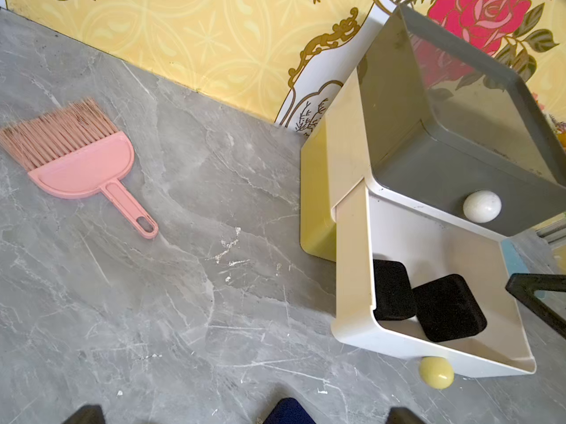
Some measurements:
- If pixels are streamed from the bottom row upward, does the white knob seen at (482, 206) arrive before the white tier seen at (355, 283)?
- No.
- If the arm must stay on the far side of the white tier seen at (355, 283) from the white knob seen at (482, 206), which side of the white tier seen at (355, 283) should it be on, left or right?
- Left.
- To approach the olive-yellow tier seen at (315, 196) from the side away from the white knob seen at (482, 206), do I come in from the left or right, in the camera view?
- Left.
